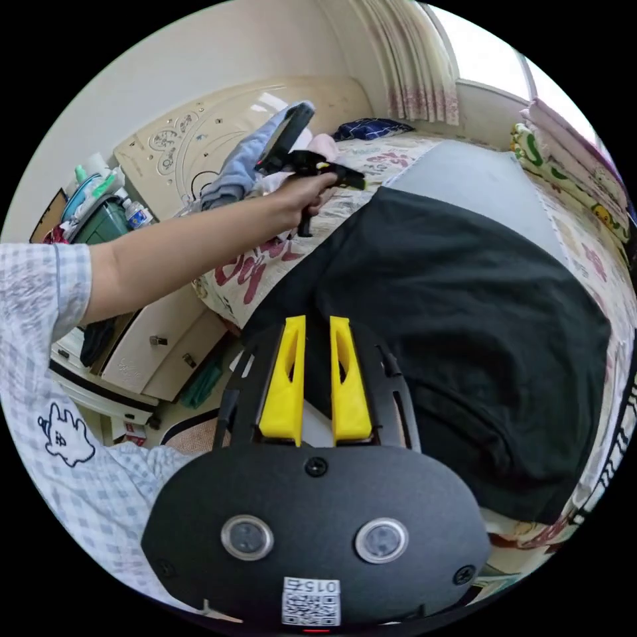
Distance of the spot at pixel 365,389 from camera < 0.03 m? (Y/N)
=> N.
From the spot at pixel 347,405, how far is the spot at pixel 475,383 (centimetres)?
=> 13.6 cm.
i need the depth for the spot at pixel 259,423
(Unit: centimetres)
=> 6.2 cm.
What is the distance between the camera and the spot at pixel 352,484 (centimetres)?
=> 4.0 cm.
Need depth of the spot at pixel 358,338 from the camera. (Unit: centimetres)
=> 9.5 cm.
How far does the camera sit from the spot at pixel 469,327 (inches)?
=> 5.4 in.
